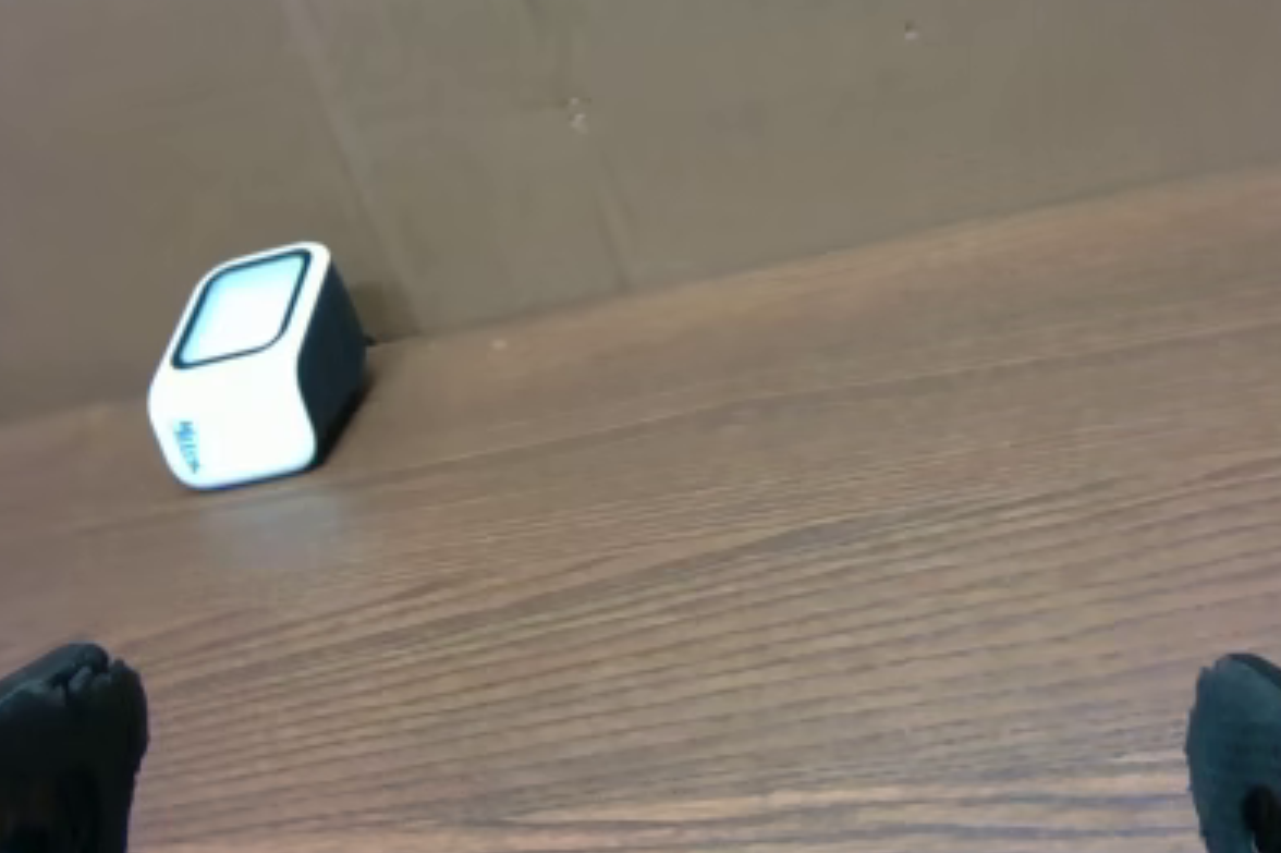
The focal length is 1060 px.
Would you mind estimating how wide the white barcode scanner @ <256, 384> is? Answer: Looks like 0.12 meters.
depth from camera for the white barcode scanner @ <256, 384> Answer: Depth: 0.55 meters.
